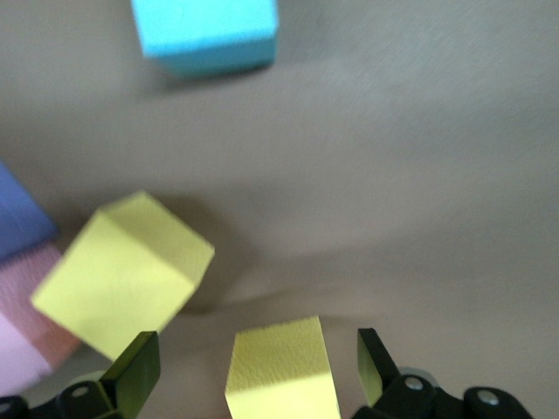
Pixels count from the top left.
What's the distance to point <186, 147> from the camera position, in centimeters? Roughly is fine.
around 21 centimeters
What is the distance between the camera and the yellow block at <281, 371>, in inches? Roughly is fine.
around 7 inches
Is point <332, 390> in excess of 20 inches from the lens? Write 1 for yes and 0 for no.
0
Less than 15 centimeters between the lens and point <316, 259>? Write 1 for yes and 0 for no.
0
